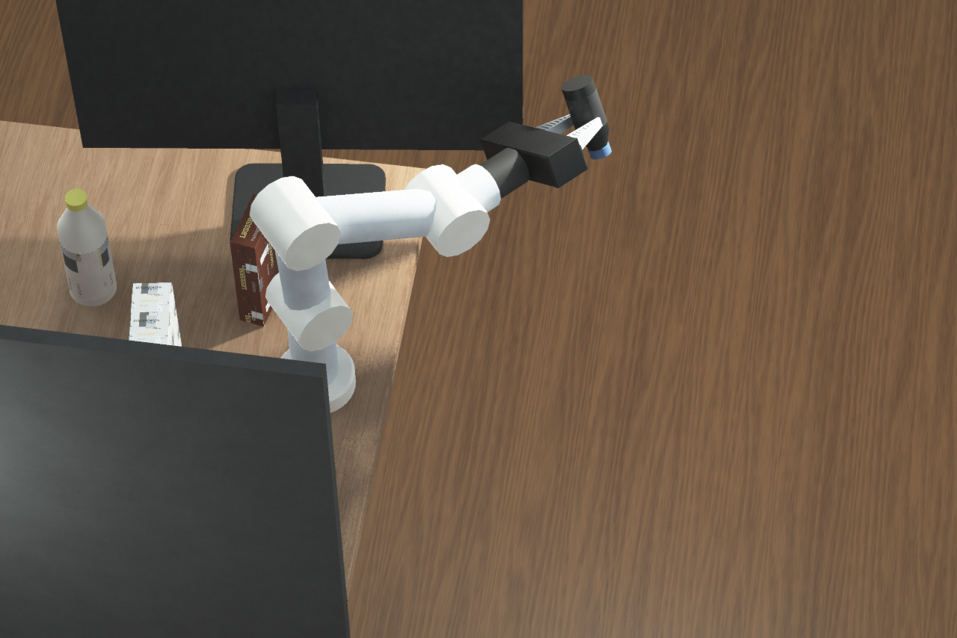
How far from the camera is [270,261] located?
4183mm

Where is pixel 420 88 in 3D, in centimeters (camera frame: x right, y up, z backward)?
(-7.9, 31.6, -412.3)

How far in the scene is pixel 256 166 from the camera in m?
4.397

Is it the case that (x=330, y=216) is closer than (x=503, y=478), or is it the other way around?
(x=330, y=216)

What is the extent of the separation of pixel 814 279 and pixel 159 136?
159.1 centimetres

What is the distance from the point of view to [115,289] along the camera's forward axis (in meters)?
4.275

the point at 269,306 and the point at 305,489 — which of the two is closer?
the point at 305,489

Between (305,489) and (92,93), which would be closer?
(305,489)

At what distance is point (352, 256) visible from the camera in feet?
14.111

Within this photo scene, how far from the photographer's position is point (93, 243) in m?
4.153

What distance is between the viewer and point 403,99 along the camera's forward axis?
4.143 m

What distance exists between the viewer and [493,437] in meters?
5.204

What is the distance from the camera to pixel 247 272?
414.3 centimetres

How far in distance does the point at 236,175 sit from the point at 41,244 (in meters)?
0.300

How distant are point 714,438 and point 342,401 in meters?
1.216

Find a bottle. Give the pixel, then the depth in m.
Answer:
(587, 112), 4.060 m

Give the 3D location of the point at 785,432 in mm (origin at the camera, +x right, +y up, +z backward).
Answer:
(531, -197, -5204)

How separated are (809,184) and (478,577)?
103.3cm
